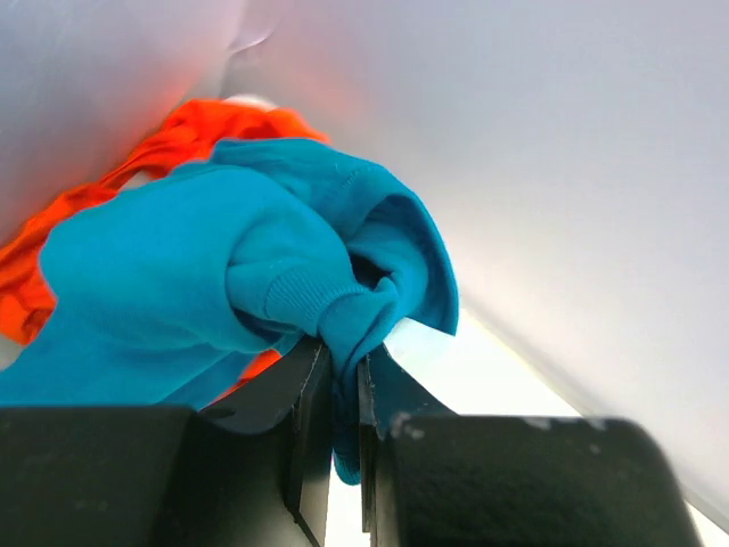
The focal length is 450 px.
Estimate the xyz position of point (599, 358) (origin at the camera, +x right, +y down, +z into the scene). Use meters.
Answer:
(0.294, 0.099, 0.551)

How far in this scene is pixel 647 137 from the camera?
0.30 m

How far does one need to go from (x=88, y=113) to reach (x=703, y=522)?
100.4 cm

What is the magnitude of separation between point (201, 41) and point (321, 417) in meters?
0.39

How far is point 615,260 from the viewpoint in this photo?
1.350ft

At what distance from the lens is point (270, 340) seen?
148 millimetres

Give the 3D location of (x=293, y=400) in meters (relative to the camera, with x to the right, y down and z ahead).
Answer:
(-0.012, 0.022, 0.081)

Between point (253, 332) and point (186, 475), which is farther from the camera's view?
point (253, 332)

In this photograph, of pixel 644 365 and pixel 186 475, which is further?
pixel 644 365

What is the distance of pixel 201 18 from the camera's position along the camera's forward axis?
13.47 inches

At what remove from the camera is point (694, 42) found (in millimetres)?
248

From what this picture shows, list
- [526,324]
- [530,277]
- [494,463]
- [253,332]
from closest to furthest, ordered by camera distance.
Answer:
1. [494,463]
2. [253,332]
3. [530,277]
4. [526,324]

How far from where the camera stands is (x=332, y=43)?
0.38 meters

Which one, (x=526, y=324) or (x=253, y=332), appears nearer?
(x=253, y=332)

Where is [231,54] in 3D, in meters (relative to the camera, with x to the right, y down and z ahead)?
(-0.127, -0.218, 0.432)

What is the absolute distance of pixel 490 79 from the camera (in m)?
0.33

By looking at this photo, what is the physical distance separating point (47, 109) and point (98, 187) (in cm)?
10.6

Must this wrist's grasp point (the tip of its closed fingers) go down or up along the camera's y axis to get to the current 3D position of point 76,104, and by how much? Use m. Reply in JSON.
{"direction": "up", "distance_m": 0.125}

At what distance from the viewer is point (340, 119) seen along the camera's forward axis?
0.45 meters

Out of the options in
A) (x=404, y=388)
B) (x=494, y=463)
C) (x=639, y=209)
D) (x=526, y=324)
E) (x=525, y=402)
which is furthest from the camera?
(x=525, y=402)

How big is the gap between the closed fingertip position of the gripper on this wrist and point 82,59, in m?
0.23

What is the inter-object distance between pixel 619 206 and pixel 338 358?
33.9 cm

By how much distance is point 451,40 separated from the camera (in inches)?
12.58

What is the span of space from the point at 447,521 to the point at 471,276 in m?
0.54

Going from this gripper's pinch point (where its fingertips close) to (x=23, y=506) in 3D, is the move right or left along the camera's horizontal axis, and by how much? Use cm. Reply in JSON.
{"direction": "left", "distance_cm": 1.8}

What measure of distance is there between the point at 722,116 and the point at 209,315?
31.8 centimetres

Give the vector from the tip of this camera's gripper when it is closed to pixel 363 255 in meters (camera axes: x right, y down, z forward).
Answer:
(0.006, -0.026, 0.017)
